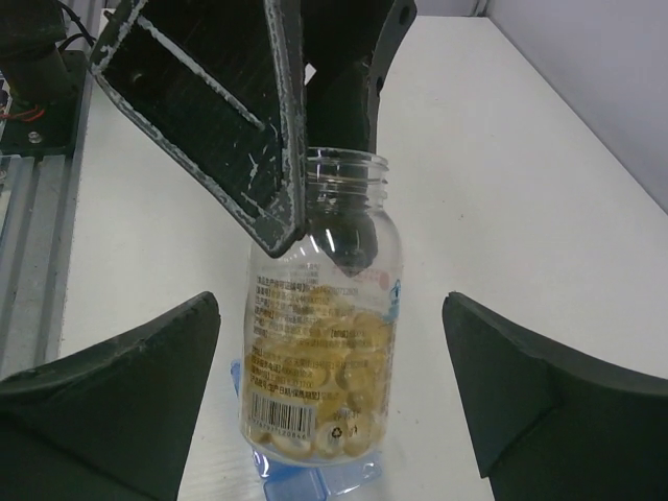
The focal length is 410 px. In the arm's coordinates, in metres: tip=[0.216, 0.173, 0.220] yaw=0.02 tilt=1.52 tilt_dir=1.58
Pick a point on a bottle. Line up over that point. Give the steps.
Bottle: pixel (324, 302)
Where the gripper would land: (297, 432)
Gap right in the image ≈ -0.005 m (measured in the arm's xy plane; from this camera angle, the point appears right of the landing spot)
Gap up in the image ≈ -0.018 m (measured in the arm's xy plane; from this camera angle, the point appears above the landing spot)
Image right, in the arm's axes = (cos(yaw), sin(yaw)) = (cos(0.02), sin(0.02)) = (1.000, 0.020)
Image up, in the arm's axes = (-sin(yaw), cos(yaw)) = (-0.020, 1.000)
Move = gap right × image right + gap up × image up = -0.005 × (1.000, 0.020) + (-0.018) × (-0.020, 1.000) = (-0.005, -0.018) m
Goal = tip + move = (0.216, 0.173) + (-0.005, -0.018) = (0.211, 0.155) m
Length of the move = √((-0.005)² + (-0.018)²) = 0.019 m
Already lined up (within 0.02 m)? 0.019 < 0.02, so yes
